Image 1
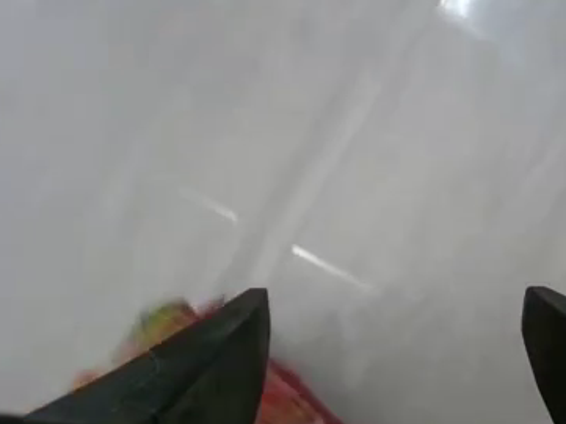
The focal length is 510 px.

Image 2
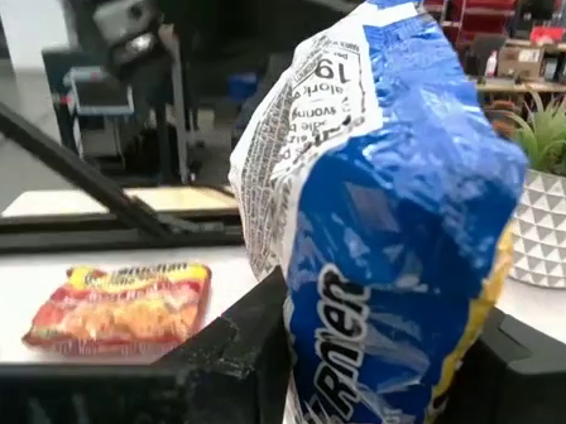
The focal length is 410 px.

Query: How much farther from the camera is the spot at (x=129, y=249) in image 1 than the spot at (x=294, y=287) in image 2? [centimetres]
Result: 10
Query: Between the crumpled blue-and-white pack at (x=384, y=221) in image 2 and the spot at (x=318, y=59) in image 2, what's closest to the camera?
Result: crumpled blue-and-white pack at (x=384, y=221) in image 2
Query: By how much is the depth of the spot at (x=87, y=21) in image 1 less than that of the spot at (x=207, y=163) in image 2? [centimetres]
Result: 280
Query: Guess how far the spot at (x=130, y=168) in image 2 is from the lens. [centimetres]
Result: 265
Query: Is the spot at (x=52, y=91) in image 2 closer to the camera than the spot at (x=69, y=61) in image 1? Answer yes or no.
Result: no
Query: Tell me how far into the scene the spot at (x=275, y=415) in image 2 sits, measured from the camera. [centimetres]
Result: 8
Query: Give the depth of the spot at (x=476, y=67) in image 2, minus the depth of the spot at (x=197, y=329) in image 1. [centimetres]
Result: 303
